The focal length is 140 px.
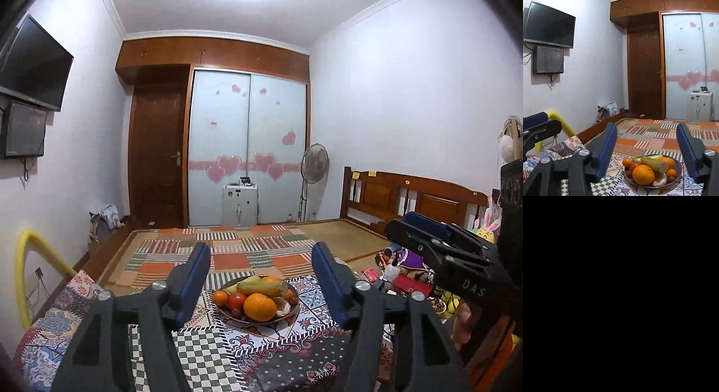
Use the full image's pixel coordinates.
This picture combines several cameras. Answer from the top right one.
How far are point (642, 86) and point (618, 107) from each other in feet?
2.38

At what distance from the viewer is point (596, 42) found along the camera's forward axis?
2.17 metres

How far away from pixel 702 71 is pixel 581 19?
82.62 inches

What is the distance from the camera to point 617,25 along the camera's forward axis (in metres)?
2.78

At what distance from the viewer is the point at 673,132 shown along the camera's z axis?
45.28 inches

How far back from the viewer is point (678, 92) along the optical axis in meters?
2.17

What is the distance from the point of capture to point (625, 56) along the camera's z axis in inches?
123.16

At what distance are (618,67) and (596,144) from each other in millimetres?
2966

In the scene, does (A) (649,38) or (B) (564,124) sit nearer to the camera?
(B) (564,124)

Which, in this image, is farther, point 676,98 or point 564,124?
point 676,98

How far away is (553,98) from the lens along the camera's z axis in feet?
4.87

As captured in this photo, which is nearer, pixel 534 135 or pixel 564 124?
pixel 534 135

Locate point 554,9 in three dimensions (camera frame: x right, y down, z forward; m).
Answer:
(-0.821, -0.973, 1.195)

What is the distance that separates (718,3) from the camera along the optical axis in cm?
150.0

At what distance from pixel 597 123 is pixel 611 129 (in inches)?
46.27

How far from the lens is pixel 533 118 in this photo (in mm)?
190

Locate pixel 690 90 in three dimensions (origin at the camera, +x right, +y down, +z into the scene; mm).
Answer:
(1139, -116, 2064)

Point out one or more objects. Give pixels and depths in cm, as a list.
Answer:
- large orange [643,174]: 33.7 cm
- bowl [677,176]: 34.8 cm
